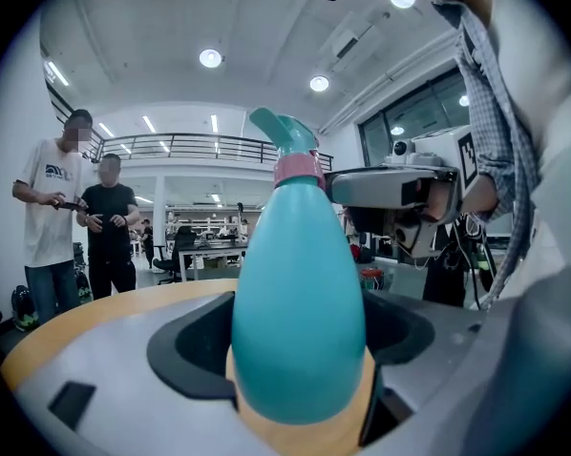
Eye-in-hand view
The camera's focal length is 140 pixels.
Q1. Depth to the spot at pixel <327, 308>, please.
A1. ~0.055 meters

Q2. How far away does the spot at pixel <306, 176> sit from the point where this was shot?
A2. ~0.086 meters

Q3. How big is the depth gap between the pink collar at <299, 170> and the spot at pixel <330, 258>?
A3. ~0.023 meters

